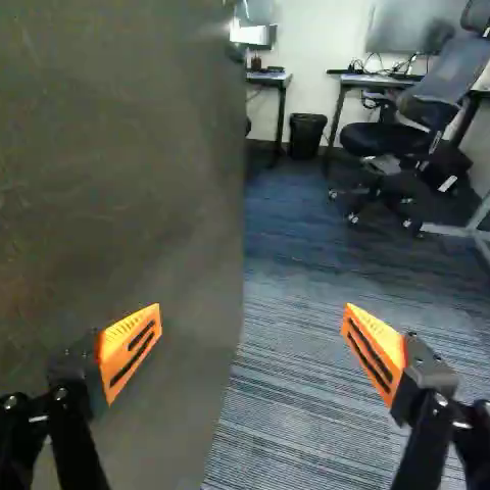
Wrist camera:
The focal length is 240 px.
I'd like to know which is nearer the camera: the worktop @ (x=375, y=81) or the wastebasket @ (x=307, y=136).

worktop

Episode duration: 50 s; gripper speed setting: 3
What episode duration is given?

50 s

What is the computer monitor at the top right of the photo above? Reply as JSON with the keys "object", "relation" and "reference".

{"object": "monitor", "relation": "above", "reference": "desk"}

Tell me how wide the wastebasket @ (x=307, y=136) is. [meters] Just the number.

0.31

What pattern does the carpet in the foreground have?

It has thin, streaky stripes in grey and dark tones.

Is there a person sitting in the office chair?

No, it's empty.

